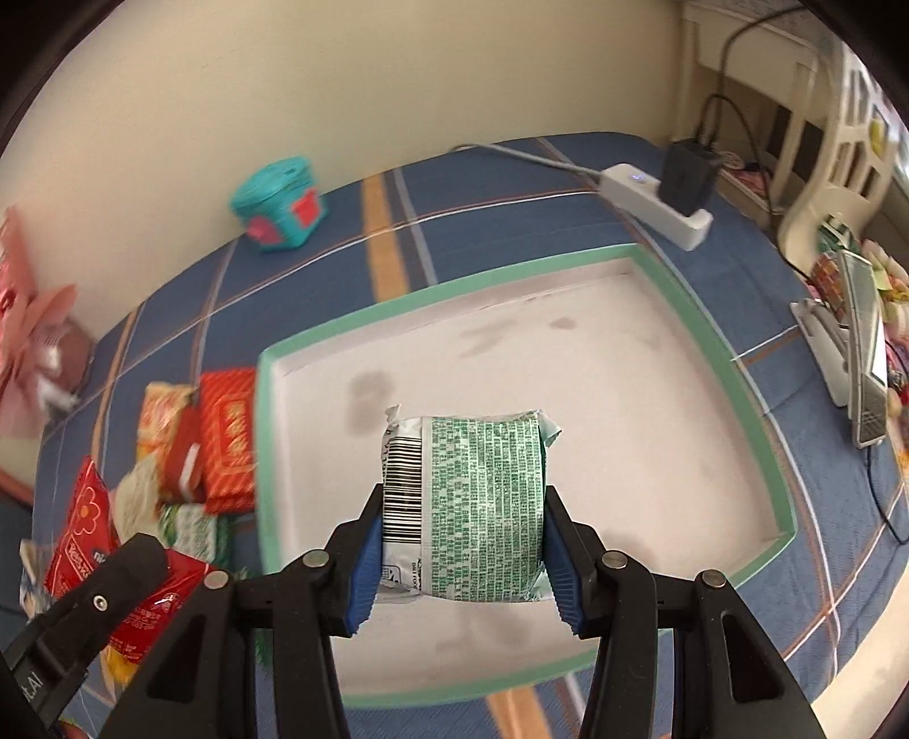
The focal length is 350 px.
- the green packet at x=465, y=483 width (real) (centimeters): 4.9
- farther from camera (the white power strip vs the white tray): white power strip
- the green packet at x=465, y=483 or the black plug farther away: black plug
